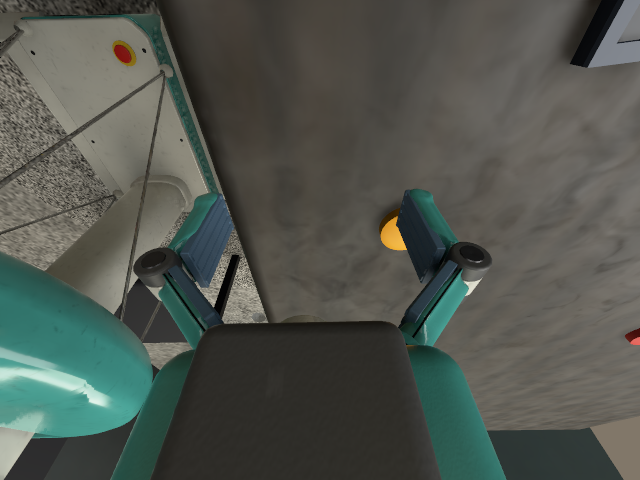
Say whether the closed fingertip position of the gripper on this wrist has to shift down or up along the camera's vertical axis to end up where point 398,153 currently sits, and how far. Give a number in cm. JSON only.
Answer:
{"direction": "up", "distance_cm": 3.7}

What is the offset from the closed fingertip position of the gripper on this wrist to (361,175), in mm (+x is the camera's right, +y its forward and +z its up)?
(32, 28, 26)

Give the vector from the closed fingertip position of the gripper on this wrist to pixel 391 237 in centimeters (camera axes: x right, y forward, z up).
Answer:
(6.0, 5.3, -1.6)

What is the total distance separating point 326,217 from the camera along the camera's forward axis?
18.8 cm

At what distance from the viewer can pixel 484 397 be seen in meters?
0.582

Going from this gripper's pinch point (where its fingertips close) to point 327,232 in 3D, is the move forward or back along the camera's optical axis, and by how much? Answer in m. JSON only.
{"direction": "forward", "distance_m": 0.064}

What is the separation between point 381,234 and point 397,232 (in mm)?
12

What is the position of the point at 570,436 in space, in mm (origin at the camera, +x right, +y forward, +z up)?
(1588, 1514, -1245)

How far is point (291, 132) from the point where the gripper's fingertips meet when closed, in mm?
49

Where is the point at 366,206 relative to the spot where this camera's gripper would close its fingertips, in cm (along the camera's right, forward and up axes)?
(3.8, 4.6, 0.8)

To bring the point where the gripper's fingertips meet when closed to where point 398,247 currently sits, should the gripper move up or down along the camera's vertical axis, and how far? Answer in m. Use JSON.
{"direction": "down", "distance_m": 0.024}

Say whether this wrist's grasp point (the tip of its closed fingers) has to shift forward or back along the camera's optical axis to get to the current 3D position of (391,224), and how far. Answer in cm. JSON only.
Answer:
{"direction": "forward", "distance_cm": 4.6}

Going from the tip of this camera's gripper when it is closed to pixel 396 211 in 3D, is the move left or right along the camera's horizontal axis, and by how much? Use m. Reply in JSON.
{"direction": "right", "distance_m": 0.061}

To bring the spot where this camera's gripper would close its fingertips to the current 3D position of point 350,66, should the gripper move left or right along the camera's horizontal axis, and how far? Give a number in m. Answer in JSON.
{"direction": "right", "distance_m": 0.019}

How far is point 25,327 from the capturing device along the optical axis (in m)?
0.216

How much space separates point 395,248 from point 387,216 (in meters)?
0.031

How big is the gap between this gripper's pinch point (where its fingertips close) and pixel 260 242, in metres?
0.089

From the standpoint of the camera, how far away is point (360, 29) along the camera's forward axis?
0.111 meters

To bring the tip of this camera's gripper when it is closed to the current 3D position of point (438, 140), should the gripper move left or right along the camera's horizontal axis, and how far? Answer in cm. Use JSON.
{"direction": "right", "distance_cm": 7.6}

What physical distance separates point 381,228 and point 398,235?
0.014 meters
